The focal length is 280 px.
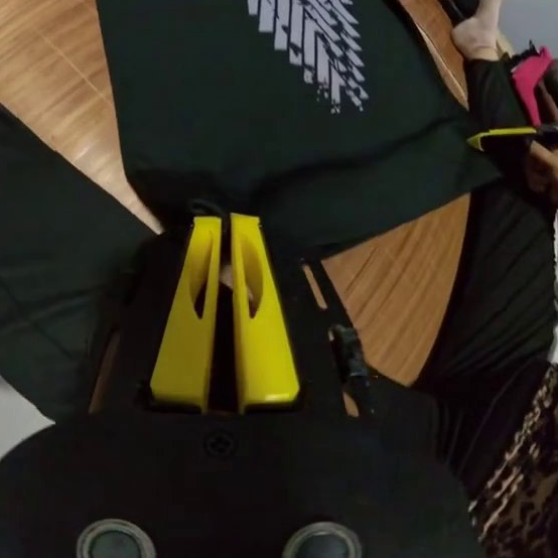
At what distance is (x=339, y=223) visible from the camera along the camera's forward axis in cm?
14.8

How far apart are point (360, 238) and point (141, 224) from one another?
115 millimetres

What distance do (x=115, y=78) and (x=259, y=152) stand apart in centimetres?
7.9

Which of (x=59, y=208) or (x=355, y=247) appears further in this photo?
(x=355, y=247)

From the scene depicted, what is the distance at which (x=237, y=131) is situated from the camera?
0.394 feet

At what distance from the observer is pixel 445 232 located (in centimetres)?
20.2

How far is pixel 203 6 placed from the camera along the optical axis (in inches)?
4.13

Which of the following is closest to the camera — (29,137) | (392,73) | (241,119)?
(29,137)

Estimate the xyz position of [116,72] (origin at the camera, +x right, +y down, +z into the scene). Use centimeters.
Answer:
(-7.2, -9.3, 9.1)

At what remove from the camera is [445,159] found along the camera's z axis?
19.6 cm

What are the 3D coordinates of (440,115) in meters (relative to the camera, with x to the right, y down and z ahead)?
(0.144, -0.127, 0.196)

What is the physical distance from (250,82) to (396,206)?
114 millimetres

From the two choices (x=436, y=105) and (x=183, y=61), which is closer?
(x=183, y=61)

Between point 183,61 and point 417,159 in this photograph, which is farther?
point 417,159

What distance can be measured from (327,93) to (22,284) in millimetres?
185

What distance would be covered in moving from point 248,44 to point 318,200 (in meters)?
0.095

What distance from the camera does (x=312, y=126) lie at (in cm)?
13.9

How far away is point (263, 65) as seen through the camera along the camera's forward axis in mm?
124

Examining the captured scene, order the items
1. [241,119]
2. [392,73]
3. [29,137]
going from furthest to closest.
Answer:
[392,73]
[241,119]
[29,137]

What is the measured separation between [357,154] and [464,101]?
19.0 centimetres

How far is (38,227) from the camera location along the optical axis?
0.086 metres

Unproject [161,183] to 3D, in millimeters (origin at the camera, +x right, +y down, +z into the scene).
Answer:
(-49, -40, 108)

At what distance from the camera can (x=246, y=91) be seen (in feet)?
0.395
